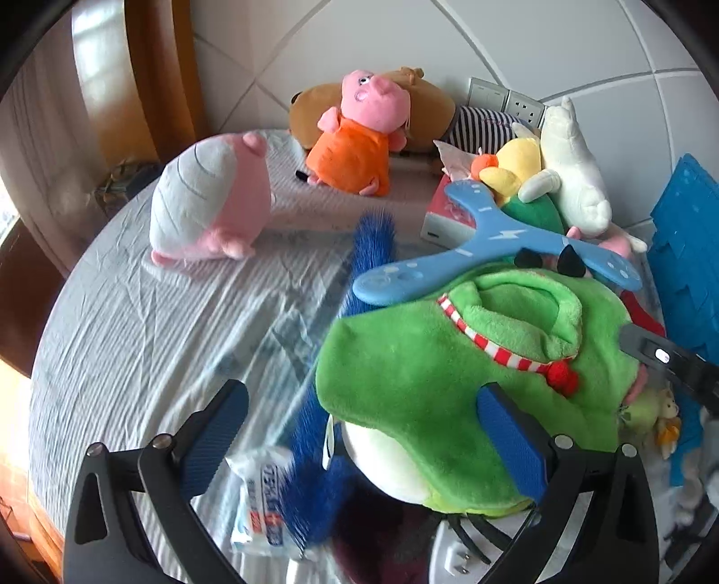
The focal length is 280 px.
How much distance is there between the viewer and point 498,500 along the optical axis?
0.08 meters

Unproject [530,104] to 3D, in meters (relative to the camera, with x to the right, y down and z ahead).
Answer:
(0.351, -0.406, 0.370)

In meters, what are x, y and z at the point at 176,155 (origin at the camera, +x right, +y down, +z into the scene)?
(-0.487, -0.395, 0.538)

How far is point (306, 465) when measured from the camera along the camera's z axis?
16.3 centimetres

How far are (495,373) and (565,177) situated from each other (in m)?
0.29

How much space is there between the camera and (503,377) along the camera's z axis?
0.369 feet

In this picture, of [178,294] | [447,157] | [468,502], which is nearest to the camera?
[468,502]

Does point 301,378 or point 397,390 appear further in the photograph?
point 301,378

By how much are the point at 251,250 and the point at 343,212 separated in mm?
148

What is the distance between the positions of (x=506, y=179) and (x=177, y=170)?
0.37m

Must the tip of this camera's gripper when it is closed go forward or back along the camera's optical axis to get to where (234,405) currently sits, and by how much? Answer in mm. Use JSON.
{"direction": "back", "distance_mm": 37}

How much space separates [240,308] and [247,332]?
0.03 metres

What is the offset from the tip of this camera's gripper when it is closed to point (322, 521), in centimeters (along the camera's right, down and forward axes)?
(-2.4, 11.0, 1.0)

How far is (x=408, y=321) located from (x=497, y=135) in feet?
1.36

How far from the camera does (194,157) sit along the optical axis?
22.4cm

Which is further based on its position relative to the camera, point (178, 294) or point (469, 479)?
point (178, 294)

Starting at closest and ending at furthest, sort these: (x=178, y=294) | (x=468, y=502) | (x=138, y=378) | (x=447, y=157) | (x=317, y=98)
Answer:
(x=468, y=502), (x=138, y=378), (x=178, y=294), (x=447, y=157), (x=317, y=98)

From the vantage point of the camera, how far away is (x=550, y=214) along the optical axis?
257 mm

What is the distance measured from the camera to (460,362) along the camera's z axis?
11.6 centimetres

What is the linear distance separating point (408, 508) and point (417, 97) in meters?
0.50

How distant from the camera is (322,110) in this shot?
1.203 feet

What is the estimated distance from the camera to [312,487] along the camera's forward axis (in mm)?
154

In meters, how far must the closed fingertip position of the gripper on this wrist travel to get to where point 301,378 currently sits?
0.13

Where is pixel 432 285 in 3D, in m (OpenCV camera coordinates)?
(0.044, -0.011, 0.161)

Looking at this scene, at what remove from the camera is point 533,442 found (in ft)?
0.21

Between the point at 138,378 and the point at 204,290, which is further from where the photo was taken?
the point at 204,290

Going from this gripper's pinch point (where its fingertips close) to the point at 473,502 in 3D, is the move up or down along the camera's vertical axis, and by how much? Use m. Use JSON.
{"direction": "down", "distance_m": 0.042}
